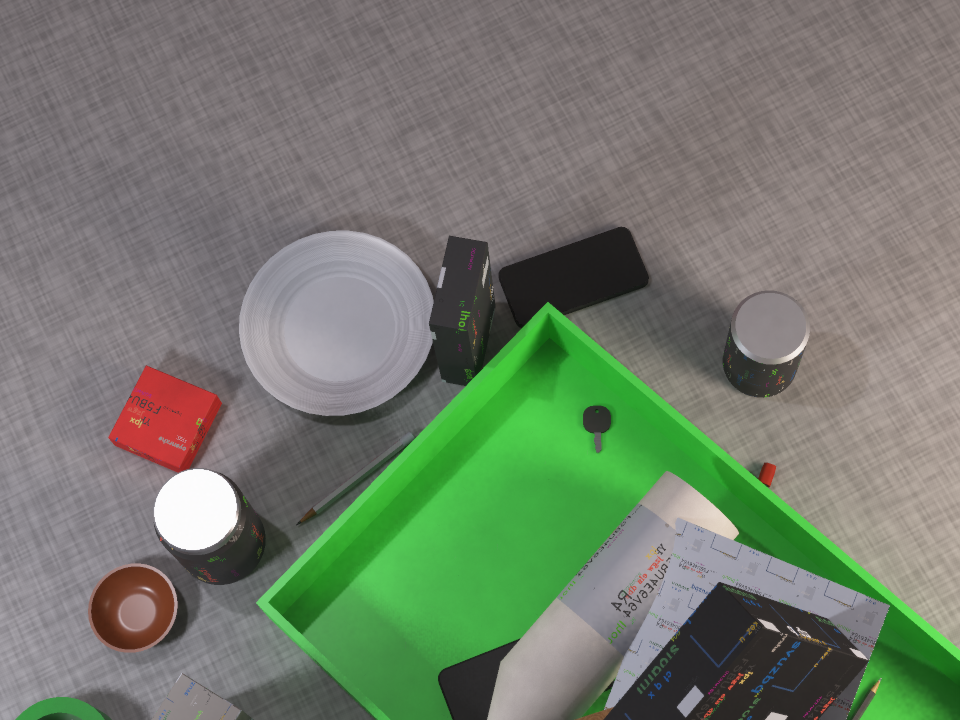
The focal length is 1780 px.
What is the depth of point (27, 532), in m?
1.76
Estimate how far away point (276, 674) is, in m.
1.70
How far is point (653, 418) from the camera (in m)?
1.74
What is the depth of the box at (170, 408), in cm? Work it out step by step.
Actual size ≈ 8.5 cm
Opposite edges: (146, 458), (184, 381)
Apparent size = √((184 - 146)² + (458 - 381)²) = 86 px
Distance = focal length × actual size / apparent size = 1780 × 8.5 / 86 = 175.9 cm
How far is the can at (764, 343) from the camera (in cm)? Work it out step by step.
Actual size ≈ 7.0 cm
Opposite edges: (729, 332), (801, 356)
Apparent size = √((801 - 729)² + (356 - 332)²) = 76 px
Distance = focal length × actual size / apparent size = 1780 × 7.0 / 76 = 163.9 cm
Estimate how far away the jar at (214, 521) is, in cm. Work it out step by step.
Actual size ≈ 8.3 cm
Opposite edges: (176, 557), (243, 494)
Apparent size = √((243 - 176)² + (557 - 494)²) = 92 px
Distance = focal length × actual size / apparent size = 1780 × 8.3 / 92 = 160.6 cm
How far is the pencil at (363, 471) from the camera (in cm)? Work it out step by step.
Actual size ≈ 14.4 cm
Opposite edges: (296, 524), (412, 434)
Apparent size = √((412 - 296)² + (524 - 434)²) = 147 px
Distance = focal length × actual size / apparent size = 1780 × 14.4 / 147 = 174.4 cm
